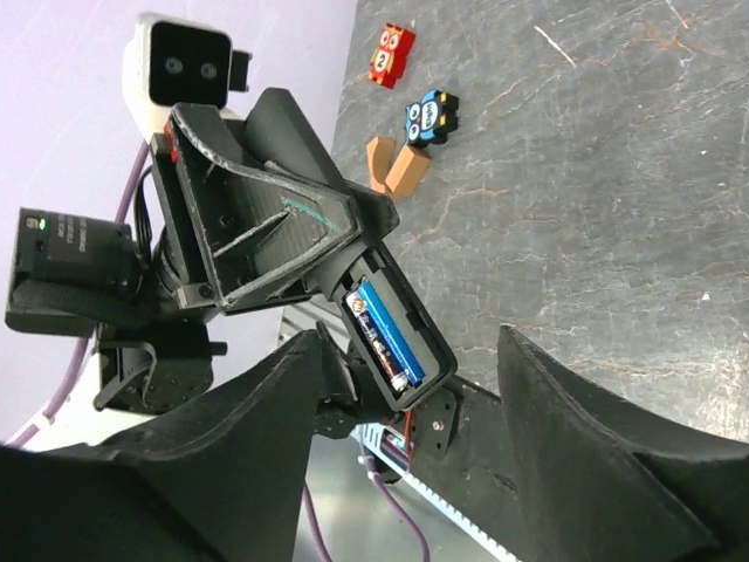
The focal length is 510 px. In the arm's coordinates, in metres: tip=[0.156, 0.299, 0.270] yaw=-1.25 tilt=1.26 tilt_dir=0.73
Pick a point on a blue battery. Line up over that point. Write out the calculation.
Blue battery: pixel (385, 333)
Spot straight below the gripper: (741, 355)
Error right in the picture: about -0.038 m
Error up in the picture: about 0.005 m
Picture right, in the arm's axes = (cos(yaw), sin(yaw)) = (cos(-1.25), sin(-1.25)) = (0.315, -0.949)
Picture up, in the arm's axes = (-sin(yaw), cos(yaw)) = (0.949, 0.315)
Move = error right * picture right + error up * picture up = -0.038 * (0.315, -0.949) + 0.005 * (0.949, 0.315) = (-0.007, 0.038) m
Target = tip + move = (0.156, 0.299) + (-0.007, 0.038) = (0.149, 0.337) m
Distance to move = sqrt((-0.007)^2 + 0.038^2) = 0.039 m
Lined up before the move (within 0.02 m)? 0.039 >= 0.02, so no
